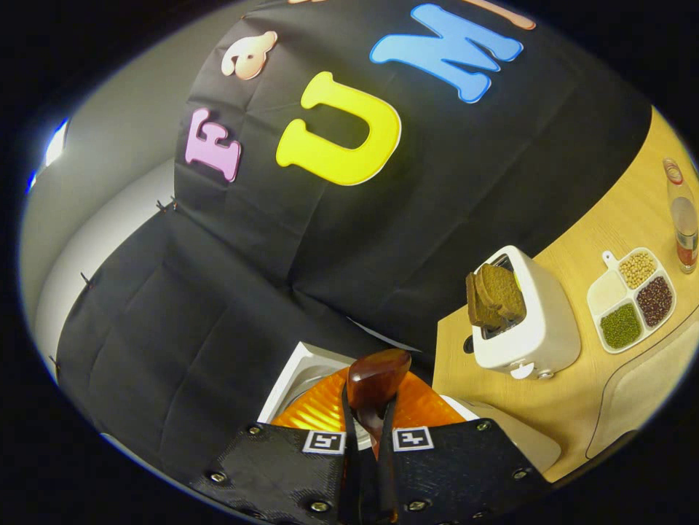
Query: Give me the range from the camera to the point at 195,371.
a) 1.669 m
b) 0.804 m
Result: b
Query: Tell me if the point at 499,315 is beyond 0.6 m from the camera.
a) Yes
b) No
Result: b
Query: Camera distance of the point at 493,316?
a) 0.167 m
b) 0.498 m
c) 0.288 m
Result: c
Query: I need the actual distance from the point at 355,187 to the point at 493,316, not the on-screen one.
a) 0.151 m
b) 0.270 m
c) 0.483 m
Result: c
